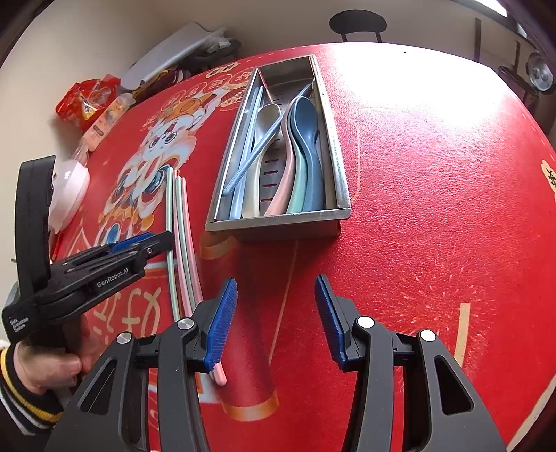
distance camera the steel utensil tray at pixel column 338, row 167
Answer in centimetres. roughly 13 centimetres
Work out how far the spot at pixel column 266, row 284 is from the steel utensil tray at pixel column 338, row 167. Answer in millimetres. roughly 98 millimetres
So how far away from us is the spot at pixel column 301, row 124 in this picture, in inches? roughly 7 inches
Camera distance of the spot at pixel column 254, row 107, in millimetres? roughly 226 millimetres
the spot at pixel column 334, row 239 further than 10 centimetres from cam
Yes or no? yes
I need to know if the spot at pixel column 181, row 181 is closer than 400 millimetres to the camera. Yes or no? yes
